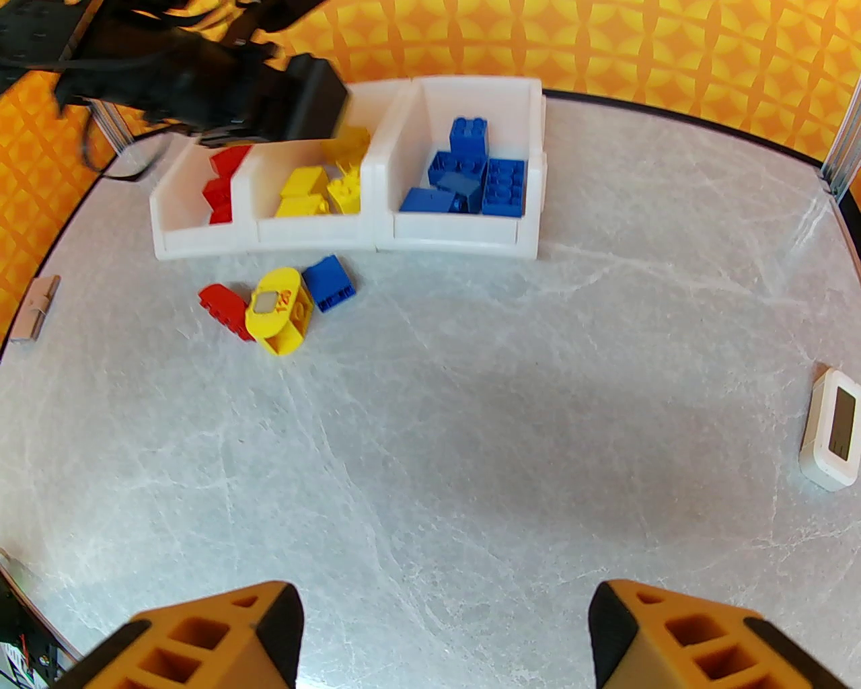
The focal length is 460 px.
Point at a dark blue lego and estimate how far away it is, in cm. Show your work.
Pixel: (327, 280)
Endpoints: (310, 293), (345, 273)
Size in the image = √((345 - 310)² + (293 - 273)²) = 40 px
Physical size ≈ 3.2 cm
Depth = focal length · physical size / size in the image = 460 · 3.2 / 40 = 36.8 cm
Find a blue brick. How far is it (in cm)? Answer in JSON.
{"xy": [467, 137], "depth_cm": 36.1}
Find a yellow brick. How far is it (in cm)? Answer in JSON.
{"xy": [294, 206], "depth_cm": 36.0}
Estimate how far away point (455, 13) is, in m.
0.40
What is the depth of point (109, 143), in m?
0.60
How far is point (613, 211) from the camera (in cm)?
35.5
